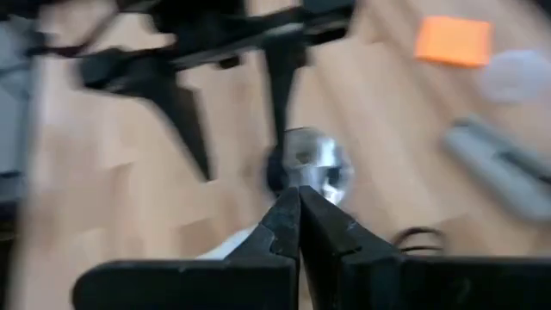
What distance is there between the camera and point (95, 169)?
35.5 cm

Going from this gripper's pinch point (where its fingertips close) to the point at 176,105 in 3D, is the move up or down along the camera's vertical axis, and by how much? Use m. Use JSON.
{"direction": "up", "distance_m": 0.049}

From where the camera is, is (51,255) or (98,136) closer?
(51,255)

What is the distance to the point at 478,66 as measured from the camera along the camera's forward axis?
349 millimetres

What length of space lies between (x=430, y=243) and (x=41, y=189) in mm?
455

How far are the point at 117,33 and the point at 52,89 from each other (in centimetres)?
13.3

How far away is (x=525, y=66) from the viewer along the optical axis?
296mm

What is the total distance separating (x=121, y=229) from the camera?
0.318 meters

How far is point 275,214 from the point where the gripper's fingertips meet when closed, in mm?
32

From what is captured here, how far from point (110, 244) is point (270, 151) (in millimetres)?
208

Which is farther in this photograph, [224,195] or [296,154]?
[224,195]

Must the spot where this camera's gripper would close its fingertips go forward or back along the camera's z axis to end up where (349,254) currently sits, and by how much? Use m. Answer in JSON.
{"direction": "back", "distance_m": 0.050}

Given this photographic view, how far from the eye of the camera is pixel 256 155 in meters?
0.338

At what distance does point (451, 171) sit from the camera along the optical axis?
30.2 cm

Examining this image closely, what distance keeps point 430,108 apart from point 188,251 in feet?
1.059

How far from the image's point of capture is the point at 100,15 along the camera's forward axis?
0.484 metres

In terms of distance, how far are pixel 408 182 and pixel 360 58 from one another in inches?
7.12

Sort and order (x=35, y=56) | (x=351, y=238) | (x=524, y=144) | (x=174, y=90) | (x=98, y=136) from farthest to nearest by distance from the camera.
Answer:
(x=35, y=56) → (x=98, y=136) → (x=524, y=144) → (x=174, y=90) → (x=351, y=238)

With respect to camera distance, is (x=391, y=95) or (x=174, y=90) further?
(x=391, y=95)

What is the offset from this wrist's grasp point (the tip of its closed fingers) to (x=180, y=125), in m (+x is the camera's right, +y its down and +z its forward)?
(-0.071, -0.037, 0.070)

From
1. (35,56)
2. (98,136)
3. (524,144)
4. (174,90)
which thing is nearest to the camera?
(174,90)

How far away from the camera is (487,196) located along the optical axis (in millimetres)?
287

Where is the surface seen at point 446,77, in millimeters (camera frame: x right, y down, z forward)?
(217, -98, 352)

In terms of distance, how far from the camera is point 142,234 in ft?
1.026

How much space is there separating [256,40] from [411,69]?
271 mm

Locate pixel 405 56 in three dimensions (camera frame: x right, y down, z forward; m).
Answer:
(0.175, -0.131, 0.373)

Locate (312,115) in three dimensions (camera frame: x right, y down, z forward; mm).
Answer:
(48, -48, 352)
